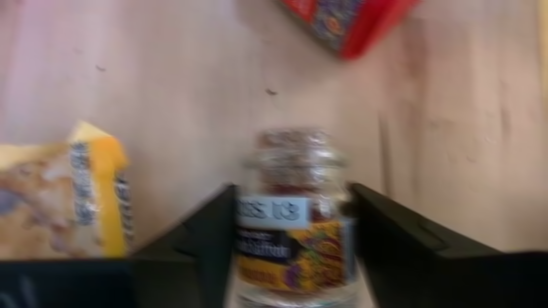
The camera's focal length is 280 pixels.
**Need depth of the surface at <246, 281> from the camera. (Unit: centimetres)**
Maybe 8.2cm.

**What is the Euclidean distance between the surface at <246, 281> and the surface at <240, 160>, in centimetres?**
Somewhere around 4.0cm.

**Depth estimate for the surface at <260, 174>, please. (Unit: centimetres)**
The camera is 8.6cm from the surface at <260, 174>.

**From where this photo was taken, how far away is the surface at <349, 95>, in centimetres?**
Depth: 10.3cm.

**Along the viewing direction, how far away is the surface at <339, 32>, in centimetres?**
It's 9.8cm away.

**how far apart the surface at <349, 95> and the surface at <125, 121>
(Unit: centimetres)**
Just about 8.4cm.

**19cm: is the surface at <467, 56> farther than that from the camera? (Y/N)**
N.

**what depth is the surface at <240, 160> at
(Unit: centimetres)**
I'd say 10.1cm.

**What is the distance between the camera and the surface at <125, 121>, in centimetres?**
Somewhere near 10.3cm.

